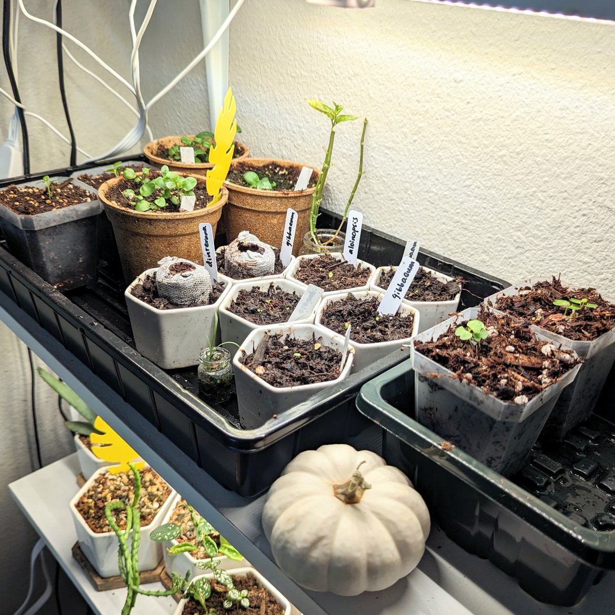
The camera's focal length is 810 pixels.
the clear plastic nursery pot at (479, 409) observed depth ... 17.8 in.
pixel (348, 392) distance to camera ... 19.5 in.
viewer distance to the yellow leaf-shaped plant marker at (221, 147) ... 26.2 in.
depth to the white pumpkin at (345, 521) ... 17.3 in.
